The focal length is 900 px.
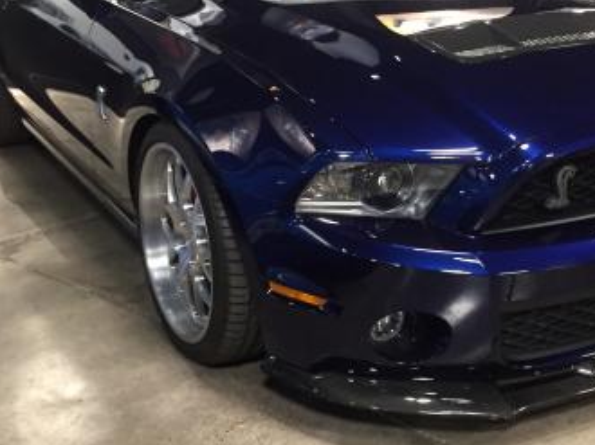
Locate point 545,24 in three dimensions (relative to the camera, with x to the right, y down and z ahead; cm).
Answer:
(63, -51, 224)

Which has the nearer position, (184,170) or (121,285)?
(184,170)

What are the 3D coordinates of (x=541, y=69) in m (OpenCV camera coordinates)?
(0.55, -0.34, 1.96)

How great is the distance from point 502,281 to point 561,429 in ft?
1.67

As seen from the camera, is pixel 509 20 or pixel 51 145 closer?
pixel 509 20

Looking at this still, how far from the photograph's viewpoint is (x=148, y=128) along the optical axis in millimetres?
2447

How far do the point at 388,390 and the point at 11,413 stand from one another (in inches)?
38.3

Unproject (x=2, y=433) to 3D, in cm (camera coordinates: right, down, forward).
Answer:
(-69, 50, 220)

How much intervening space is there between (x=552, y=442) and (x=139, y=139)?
134 cm

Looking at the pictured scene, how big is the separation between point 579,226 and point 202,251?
95 centimetres

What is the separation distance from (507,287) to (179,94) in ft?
3.06

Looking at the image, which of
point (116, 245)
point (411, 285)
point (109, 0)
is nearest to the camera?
point (411, 285)

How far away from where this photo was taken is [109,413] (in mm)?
2243

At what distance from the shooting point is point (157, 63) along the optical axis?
91.7 inches

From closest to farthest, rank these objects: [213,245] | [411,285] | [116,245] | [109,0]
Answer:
1. [411,285]
2. [213,245]
3. [109,0]
4. [116,245]

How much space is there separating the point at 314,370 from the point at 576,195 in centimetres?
68

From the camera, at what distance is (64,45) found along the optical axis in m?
2.97

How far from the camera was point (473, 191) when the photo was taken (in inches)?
69.4

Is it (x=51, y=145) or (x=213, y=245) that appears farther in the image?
(x=51, y=145)

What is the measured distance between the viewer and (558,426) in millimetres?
2061

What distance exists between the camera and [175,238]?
2.47 meters

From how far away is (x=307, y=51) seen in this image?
208 cm

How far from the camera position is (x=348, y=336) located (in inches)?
73.9
